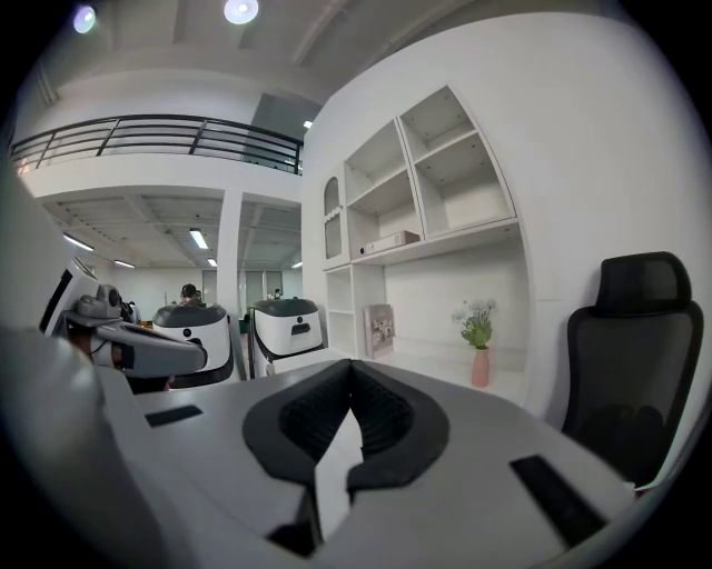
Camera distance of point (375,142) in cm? 75.9
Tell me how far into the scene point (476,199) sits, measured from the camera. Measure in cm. 58.1
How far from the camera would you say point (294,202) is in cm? 212.7
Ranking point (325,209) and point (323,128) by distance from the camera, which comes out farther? point (323,128)
